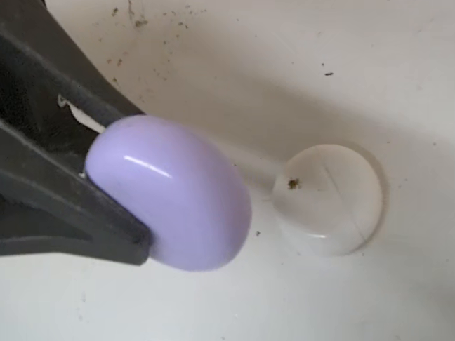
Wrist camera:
> The round white case — depth?
Approx. 8.8 inches
> How wide does the hand have to open to take the round white case?
Approx. 2.0 inches
